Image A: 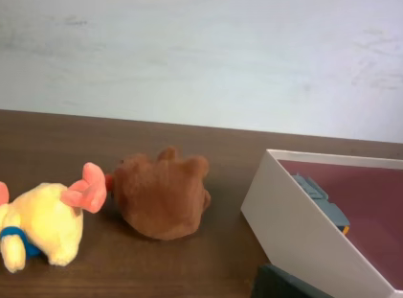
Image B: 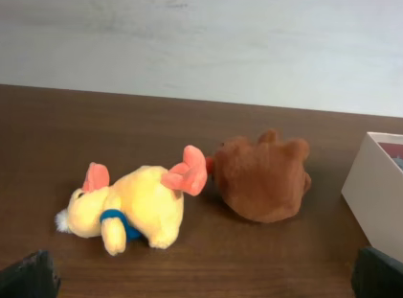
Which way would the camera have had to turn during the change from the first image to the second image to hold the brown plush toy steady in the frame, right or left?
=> right
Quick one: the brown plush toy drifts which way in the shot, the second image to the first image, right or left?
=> left
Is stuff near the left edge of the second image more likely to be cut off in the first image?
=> yes
